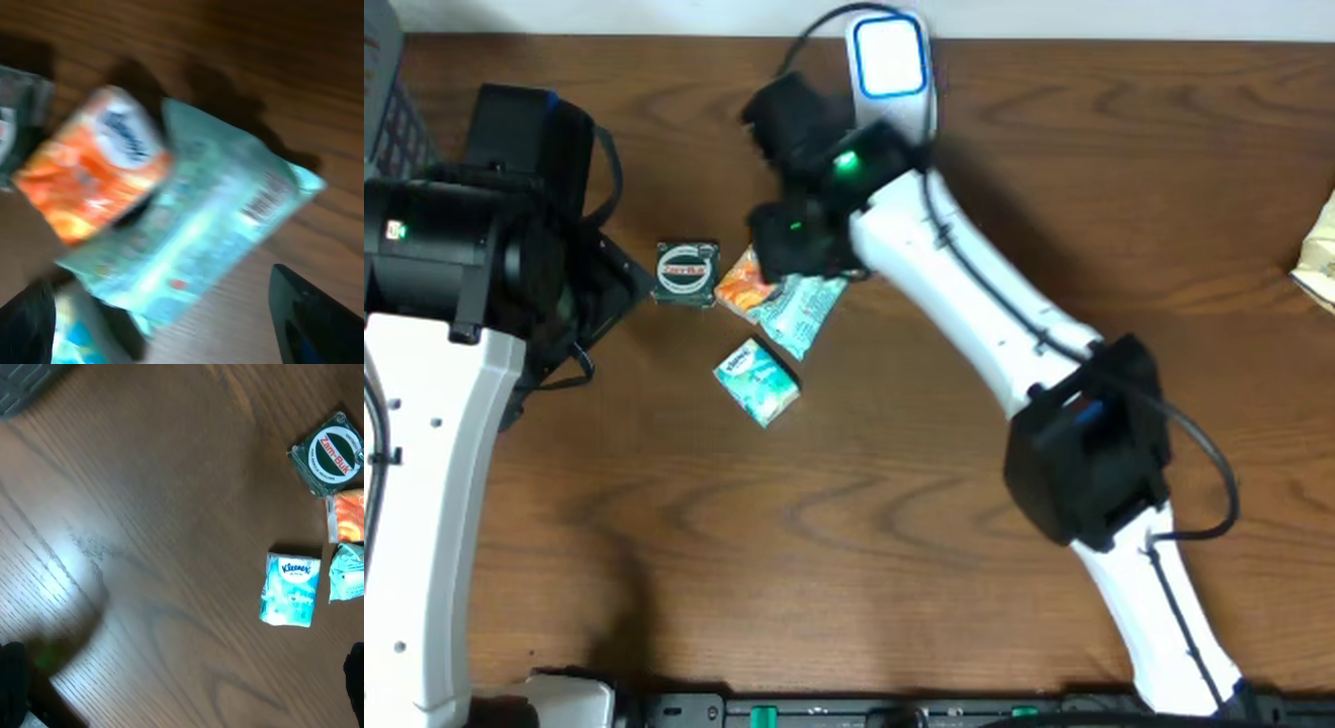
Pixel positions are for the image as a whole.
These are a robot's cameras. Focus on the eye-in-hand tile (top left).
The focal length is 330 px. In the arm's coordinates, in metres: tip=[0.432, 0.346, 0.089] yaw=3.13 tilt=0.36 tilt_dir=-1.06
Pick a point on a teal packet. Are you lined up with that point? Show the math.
Teal packet: pixel (196, 232)
Where the gripper would land: (174, 243)
Offset right in the picture ≈ 0.009 m
Offset up in the picture ≈ 0.005 m
Picture right, in the arm's axes = (cos(yaw), sin(yaw)) = (cos(3.13), sin(3.13)) = (-1.000, 0.012)
Picture up, in the arm's axes = (-sin(yaw), cos(yaw)) = (-0.012, -1.000)
Move = offset right · picture right + offset up · picture up = 0.009 · (-1.000, 0.012) + 0.005 · (-0.012, -1.000) = (-0.009, -0.005) m
New position = tip + move = (0.432, 0.346) + (-0.009, -0.005) = (0.423, 0.341) m
Length of the move = √((-0.009)² + (-0.005)²) = 0.010 m
Lined up (within 0.02 m)? 0.010 < 0.02, so yes
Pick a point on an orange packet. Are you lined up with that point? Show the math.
Orange packet: pixel (88, 166)
Where the gripper would land: (174, 243)
Offset right in the picture ≈ -0.043 m
Offset up in the picture ≈ 0.034 m
Picture right, in the arm's axes = (cos(yaw), sin(yaw)) = (cos(3.13), sin(3.13)) = (-1.000, 0.012)
Picture up, in the arm's axes = (-sin(yaw), cos(yaw)) = (-0.012, -1.000)
Move = offset right · picture right + offset up · picture up = -0.043 · (-1.000, 0.012) + 0.034 · (-0.012, -1.000) = (0.043, -0.035) m
New position = tip + move = (0.432, 0.346) + (0.043, -0.035) = (0.475, 0.311) m
Length of the move = √(0.043² + (-0.035)²) = 0.055 m
Lined up (within 0.02 m)? 0.055 ≥ 0.02, so no
